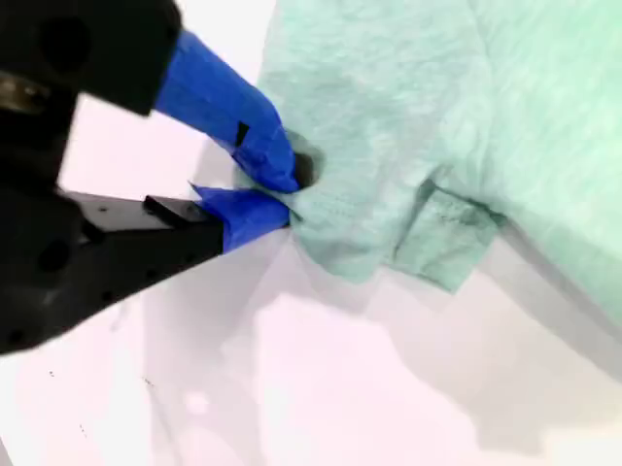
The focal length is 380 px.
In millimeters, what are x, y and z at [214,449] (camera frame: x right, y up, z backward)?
(-29, -63, -112)

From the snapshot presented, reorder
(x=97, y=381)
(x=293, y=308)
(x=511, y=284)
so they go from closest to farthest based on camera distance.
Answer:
(x=511, y=284)
(x=293, y=308)
(x=97, y=381)

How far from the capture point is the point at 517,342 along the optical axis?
6.1 centimetres

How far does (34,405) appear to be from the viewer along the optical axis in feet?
0.574

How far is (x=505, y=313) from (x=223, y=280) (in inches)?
2.62

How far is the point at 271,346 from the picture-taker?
93 millimetres

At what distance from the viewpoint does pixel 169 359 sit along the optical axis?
0.390ft

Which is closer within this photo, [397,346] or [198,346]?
[397,346]

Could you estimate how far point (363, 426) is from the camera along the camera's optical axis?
8.1cm

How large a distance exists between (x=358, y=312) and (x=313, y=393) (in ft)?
0.081

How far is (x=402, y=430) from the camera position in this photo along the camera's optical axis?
0.247 ft

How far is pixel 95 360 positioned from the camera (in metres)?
0.143

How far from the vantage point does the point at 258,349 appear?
0.096 metres

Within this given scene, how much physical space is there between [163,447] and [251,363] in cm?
5.8

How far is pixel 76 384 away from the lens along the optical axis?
15.3 centimetres

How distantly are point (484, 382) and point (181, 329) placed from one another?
3.29 inches

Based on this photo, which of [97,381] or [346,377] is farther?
[97,381]

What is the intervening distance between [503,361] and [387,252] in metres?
0.026

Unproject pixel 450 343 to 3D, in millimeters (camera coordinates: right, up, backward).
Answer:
(24, -19, -68)

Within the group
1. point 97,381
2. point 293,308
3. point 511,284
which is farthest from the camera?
point 97,381

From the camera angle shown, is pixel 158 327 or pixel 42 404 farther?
pixel 42 404

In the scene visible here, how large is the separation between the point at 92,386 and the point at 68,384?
1.9cm

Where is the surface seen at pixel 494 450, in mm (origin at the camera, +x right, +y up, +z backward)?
(31, -37, -66)
